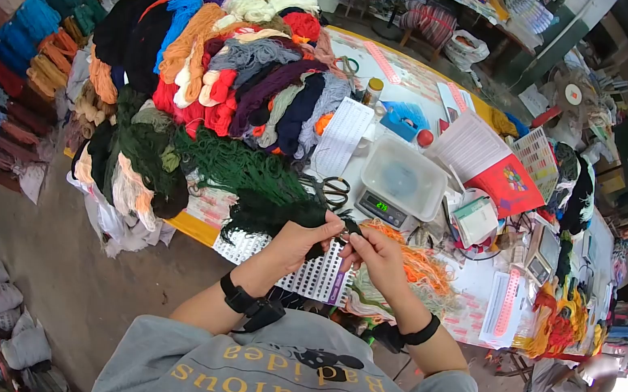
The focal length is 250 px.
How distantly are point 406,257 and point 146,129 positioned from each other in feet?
3.214

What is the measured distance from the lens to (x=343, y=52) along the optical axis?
3.440ft

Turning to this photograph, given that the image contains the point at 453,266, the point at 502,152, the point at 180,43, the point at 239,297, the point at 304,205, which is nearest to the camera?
the point at 239,297

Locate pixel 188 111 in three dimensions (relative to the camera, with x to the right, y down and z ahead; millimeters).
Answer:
(-403, -279, 703)

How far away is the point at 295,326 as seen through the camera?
0.435 m

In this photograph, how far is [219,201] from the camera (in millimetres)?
803

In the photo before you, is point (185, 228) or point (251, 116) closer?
point (251, 116)

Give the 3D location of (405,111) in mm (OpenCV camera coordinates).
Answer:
(403, -380, 1007)

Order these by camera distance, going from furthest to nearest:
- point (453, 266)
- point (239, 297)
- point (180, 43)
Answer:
point (453, 266) > point (180, 43) > point (239, 297)

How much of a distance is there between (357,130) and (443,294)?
65.8 centimetres

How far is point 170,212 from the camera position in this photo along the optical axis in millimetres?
750

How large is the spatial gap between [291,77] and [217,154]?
35.0 cm

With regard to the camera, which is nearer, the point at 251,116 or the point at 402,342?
the point at 402,342

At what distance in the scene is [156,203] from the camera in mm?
737

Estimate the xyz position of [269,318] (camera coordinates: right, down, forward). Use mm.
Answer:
(-66, 184, 340)

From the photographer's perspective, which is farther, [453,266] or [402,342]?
[453,266]

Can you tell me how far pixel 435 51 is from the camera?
1.831m

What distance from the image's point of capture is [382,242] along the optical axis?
343mm

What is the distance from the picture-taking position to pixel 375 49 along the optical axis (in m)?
1.072

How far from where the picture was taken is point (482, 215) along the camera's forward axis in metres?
0.788

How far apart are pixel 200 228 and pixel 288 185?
328 mm

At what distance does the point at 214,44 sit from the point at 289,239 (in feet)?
2.116

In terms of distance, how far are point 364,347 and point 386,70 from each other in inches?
44.92
